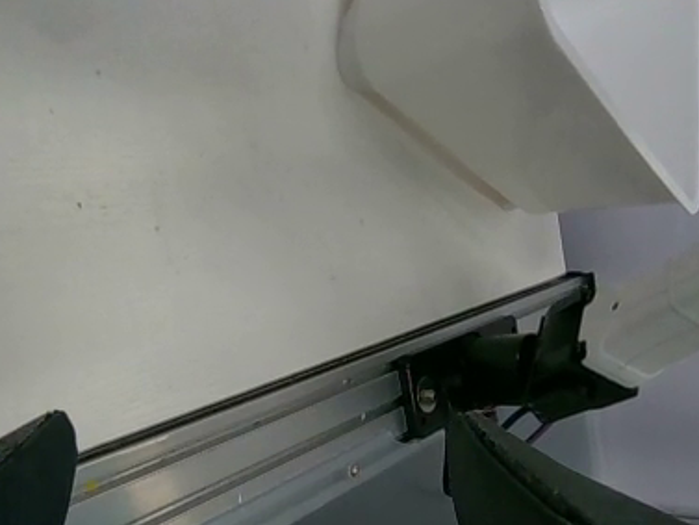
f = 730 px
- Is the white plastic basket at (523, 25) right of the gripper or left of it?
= right
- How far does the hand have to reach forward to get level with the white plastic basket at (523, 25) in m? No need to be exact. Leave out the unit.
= 0.34
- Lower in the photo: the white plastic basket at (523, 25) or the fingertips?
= the fingertips
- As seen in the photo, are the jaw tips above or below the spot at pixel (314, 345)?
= below
